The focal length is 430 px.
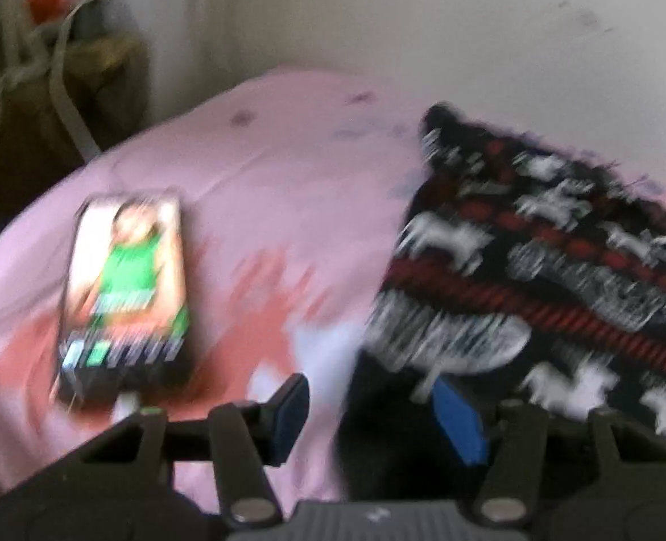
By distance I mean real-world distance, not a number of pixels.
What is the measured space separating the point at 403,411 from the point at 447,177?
229 mm

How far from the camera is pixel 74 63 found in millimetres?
425

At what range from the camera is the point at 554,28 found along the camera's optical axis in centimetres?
47.2

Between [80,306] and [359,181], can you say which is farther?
[359,181]

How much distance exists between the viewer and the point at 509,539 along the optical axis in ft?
0.161

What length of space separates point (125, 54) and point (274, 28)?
0.239 m

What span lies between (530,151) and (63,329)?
0.483m

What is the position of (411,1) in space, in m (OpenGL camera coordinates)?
(0.102, 0.390, -0.515)

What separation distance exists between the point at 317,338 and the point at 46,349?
0.149 meters

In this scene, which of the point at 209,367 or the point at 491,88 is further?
the point at 491,88

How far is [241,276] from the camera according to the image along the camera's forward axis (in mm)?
249

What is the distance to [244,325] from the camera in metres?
0.223

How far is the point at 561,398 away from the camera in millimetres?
205

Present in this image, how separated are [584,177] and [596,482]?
0.450m

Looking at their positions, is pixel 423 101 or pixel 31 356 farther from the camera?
pixel 423 101

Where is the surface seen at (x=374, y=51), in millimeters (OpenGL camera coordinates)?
(55, 331, -579)

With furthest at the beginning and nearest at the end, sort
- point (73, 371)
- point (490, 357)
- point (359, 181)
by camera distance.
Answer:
point (359, 181), point (490, 357), point (73, 371)

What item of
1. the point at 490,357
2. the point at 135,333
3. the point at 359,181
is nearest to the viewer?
the point at 135,333

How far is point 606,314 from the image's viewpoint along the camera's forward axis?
0.856 ft

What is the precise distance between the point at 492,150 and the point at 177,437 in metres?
0.425

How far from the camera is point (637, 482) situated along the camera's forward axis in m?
0.054

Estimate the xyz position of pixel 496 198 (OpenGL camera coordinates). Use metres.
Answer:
(0.146, 0.066, -0.357)

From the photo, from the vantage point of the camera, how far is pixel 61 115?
42.1 cm
